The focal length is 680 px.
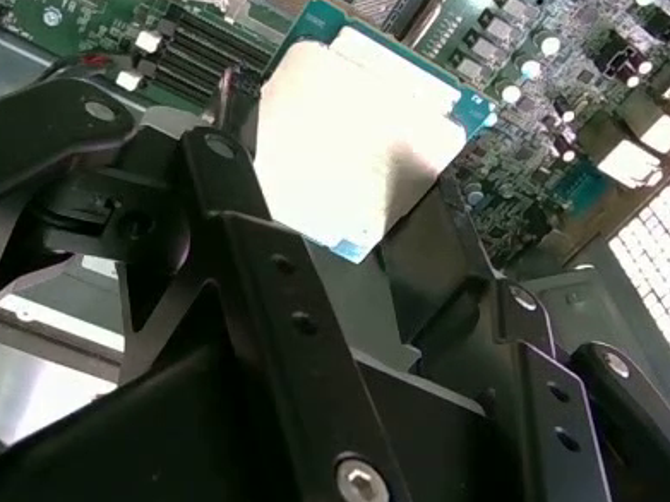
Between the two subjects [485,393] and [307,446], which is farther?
[485,393]

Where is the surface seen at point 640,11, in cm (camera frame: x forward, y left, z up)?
(29.1, -12.9, 10.2)

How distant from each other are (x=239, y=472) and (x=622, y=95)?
29.8 centimetres

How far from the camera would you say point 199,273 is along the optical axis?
0.303 feet

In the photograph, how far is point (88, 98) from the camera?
103 millimetres

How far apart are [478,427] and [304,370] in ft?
0.111

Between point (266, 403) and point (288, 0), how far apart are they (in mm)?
237

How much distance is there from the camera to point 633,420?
0.110 meters

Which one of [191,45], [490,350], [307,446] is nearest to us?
[307,446]

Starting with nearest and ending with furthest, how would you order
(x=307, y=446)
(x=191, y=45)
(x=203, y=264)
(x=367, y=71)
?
(x=307, y=446), (x=203, y=264), (x=367, y=71), (x=191, y=45)

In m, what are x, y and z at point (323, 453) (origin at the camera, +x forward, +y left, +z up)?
(0.067, 0.001, -0.019)

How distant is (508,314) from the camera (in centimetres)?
12.2

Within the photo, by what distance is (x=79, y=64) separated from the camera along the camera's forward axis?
27.6cm

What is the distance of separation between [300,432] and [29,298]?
5.43 inches

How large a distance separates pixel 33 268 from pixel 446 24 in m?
0.231

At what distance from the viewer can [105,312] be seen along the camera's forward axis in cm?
19.4

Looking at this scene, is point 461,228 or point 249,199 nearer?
point 249,199

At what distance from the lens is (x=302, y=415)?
0.229 ft

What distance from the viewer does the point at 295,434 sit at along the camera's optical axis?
68 mm

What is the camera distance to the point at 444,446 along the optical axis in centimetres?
9.0

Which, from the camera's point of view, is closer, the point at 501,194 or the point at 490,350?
the point at 490,350

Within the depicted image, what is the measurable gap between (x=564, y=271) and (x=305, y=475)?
0.294 meters

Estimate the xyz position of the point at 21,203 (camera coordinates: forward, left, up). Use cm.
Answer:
(8.6, 4.2, 0.6)
